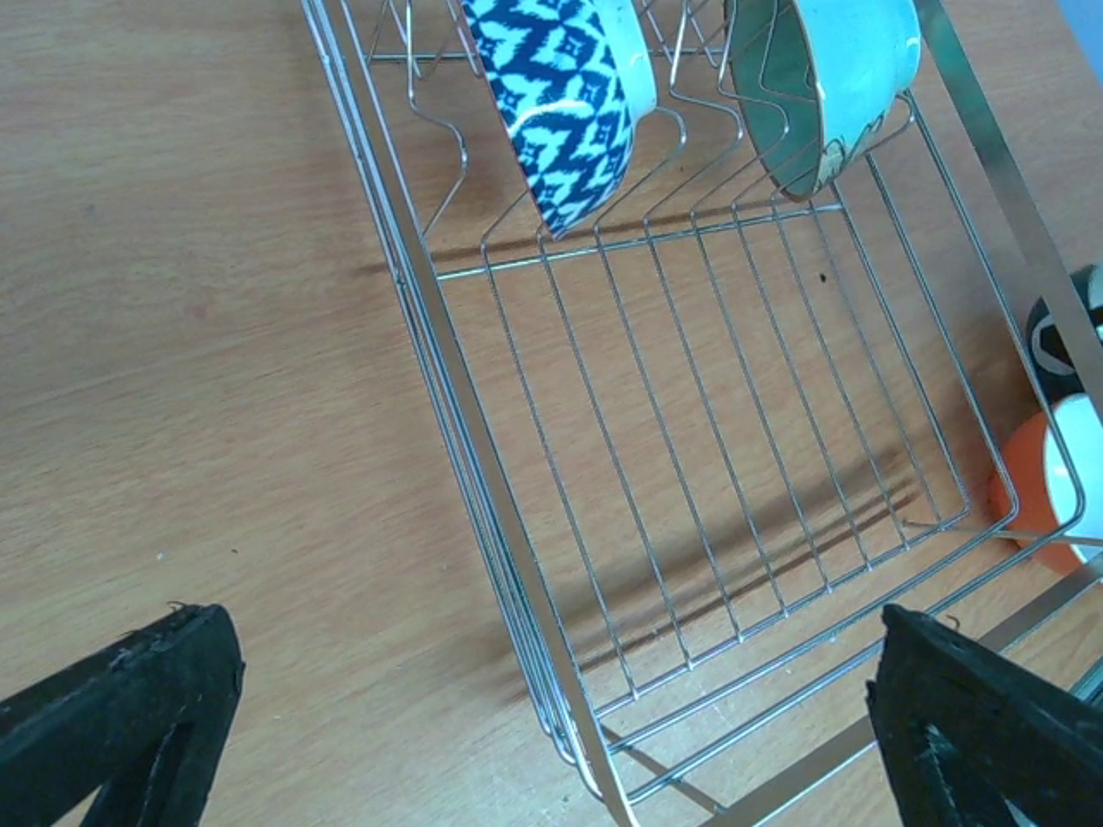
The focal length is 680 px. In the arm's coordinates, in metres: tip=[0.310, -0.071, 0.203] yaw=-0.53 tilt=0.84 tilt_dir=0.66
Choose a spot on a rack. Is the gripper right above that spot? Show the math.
Rack: at (519, 571)
Where the gripper would land: (362, 629)
Error right in the image ≈ 0.029 m
Error up in the image ≈ 0.017 m
Image right, in the arm's axes = (cos(yaw), sin(yaw)) = (cos(-0.53), sin(-0.53)) = (0.863, -0.506)
Image up, in the arm's axes = (-sin(yaw), cos(yaw)) = (0.506, 0.863)
Move = error right × image right + error up × image up = 0.029 × (0.863, -0.506) + 0.017 × (0.506, 0.863) = (0.034, 0.000) m
Goal = tip + move = (0.310, -0.071) + (0.034, 0.000) = (0.344, -0.071) m
Distance to move = √(0.034² + 0.000²) = 0.034 m
Lined up (within 0.02 m)? 0.034 ≥ 0.02, so no
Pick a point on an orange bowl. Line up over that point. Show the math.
Orange bowl: at (1050, 491)
Where the gripper would land: (362, 629)
Error right in the image ≈ 0.365 m
Error up in the image ≈ 0.077 m
Image right, in the arm's axes = (cos(yaw), sin(yaw)) = (cos(-0.53), sin(-0.53)) = (0.863, -0.506)
Image up, in the arm's axes = (-sin(yaw), cos(yaw)) = (0.506, 0.863)
Move = error right × image right + error up × image up = 0.365 × (0.863, -0.506) + 0.077 × (0.506, 0.863) = (0.354, -0.118) m
Goal = tip + move = (0.310, -0.071) + (0.354, -0.118) = (0.664, -0.189) m
Distance to move = √(0.354² + (-0.118)²) = 0.373 m
Lined up already (within 0.02 m)? 0.373 ≥ 0.02, so no
